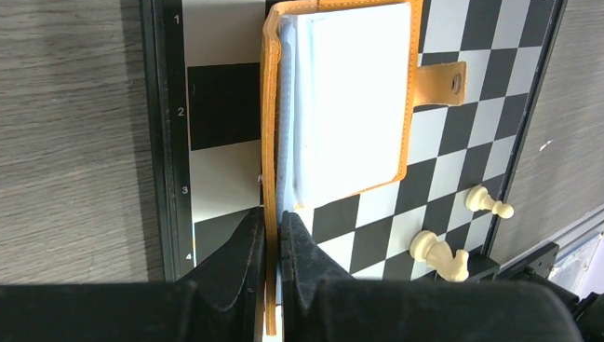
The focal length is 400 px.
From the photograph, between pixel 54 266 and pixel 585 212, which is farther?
pixel 585 212

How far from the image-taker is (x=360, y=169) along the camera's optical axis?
8.26 inches

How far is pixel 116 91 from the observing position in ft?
0.529

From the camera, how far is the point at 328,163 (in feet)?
0.634

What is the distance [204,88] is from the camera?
162 millimetres

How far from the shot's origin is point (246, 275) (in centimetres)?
8.5

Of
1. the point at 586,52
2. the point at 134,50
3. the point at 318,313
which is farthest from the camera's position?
the point at 586,52

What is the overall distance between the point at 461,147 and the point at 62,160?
0.254 m

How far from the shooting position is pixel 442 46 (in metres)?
0.242

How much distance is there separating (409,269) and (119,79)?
25.0 centimetres

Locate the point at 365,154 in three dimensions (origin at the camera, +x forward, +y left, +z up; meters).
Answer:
(0.208, -0.032, 0.009)

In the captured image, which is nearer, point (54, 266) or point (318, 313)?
point (318, 313)

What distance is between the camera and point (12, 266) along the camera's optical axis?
0.161 meters

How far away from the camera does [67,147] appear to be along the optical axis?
157mm

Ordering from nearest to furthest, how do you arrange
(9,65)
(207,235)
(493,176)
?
(9,65), (207,235), (493,176)

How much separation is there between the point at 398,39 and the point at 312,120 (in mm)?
60

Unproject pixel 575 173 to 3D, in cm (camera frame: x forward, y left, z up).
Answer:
(53.3, -34.9, -0.3)

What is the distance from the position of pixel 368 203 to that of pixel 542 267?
16.79 inches

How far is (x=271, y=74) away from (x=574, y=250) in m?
0.687

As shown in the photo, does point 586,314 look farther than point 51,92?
Yes

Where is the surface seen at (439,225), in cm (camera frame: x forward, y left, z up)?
(32.0, -10.7, -4.2)

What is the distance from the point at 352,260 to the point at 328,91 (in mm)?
132

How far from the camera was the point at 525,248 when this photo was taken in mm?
520
